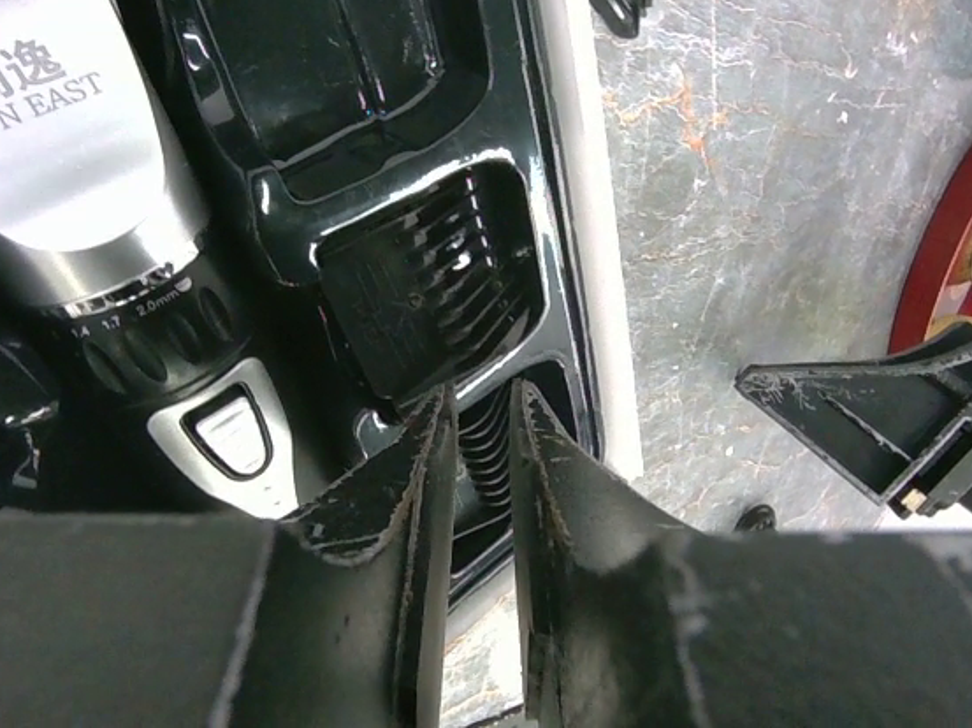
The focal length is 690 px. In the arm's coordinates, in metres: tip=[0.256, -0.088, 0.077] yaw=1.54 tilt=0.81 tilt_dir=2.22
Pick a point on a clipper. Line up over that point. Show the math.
Clipper: at (51, 160)
Going straight down, the gripper lands at: (418, 354)
Offset right in the picture ≈ -0.066 m
Offset up in the picture ≈ 0.056 m
Picture right, in the arm's axes = (cos(yaw), sin(yaw)) = (cos(1.54), sin(1.54)) = (0.031, 1.000)
Picture up, in the arm's axes = (-sin(yaw), cos(yaw)) = (-1.000, 0.031)
Move = offset right × picture right + offset up × picture up = -0.066 × (0.031, 1.000) + 0.056 × (-1.000, 0.031) = (-0.058, -0.064) m
New position = tip + move = (0.256, -0.088) + (-0.058, -0.064) = (0.198, -0.152) m
Distance to move = √((-0.058)² + (-0.064)²) = 0.086 m
Already lined up (within 0.02 m)? 0.086 ≥ 0.02, so no
